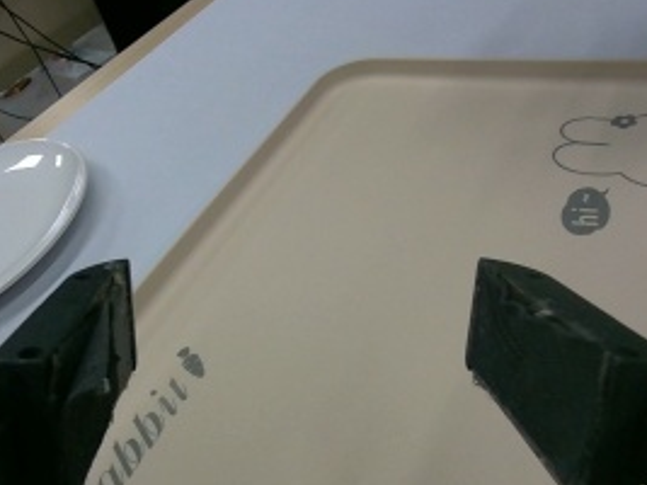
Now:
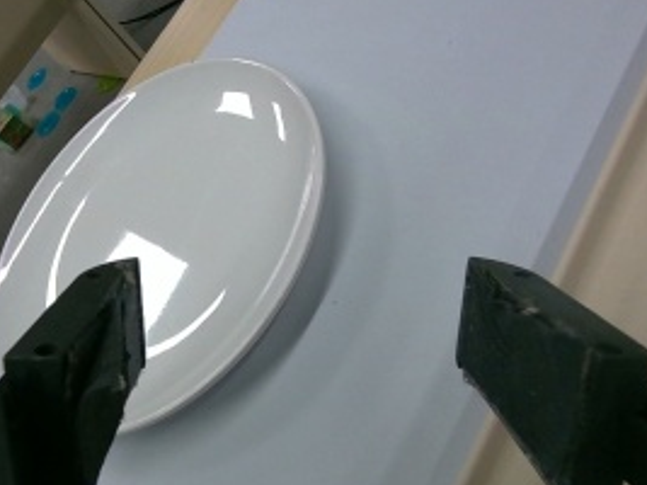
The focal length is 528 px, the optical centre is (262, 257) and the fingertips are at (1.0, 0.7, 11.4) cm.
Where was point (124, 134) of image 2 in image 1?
out of view
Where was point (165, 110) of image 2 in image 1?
out of view
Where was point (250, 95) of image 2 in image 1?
[44, 155]
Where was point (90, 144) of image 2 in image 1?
out of view
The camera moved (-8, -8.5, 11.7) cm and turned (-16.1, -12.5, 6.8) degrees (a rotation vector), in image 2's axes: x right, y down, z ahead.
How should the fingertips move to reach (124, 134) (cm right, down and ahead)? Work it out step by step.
Match in image 1: out of view, so can't triangulate
Depth ≈ 29.9 cm
Right of the camera = (x - centre x) * depth / focal length = (124 - 262) * 29.9 / 528 = -7.8 cm
Down from the camera = (y - centre y) * depth / focal length = (134 - 257) * 29.9 / 528 = -7.0 cm
Offset = (right, down, depth) - fingertips = (-7.8, -7.0, 29.9) - (1.0, 0.7, 11.4) = (-8.8, -7.7, 18.5) cm
Would closing now pinch that exact spot? no
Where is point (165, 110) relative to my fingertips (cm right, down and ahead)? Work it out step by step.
Match in image 1: out of view, so can't triangulate
Depth ≈ 29.3 cm
Right of the camera = (x - centre x) * depth / focal length = (165 - 262) * 29.3 / 528 = -5.4 cm
Down from the camera = (y - centre y) * depth / focal length = (110 - 257) * 29.3 / 528 = -8.2 cm
Offset = (right, down, depth) - fingertips = (-5.4, -8.2, 29.3) - (1.0, 0.7, 11.4) = (-6.4, -8.9, 17.9) cm
Would closing now pinch that exact spot? no
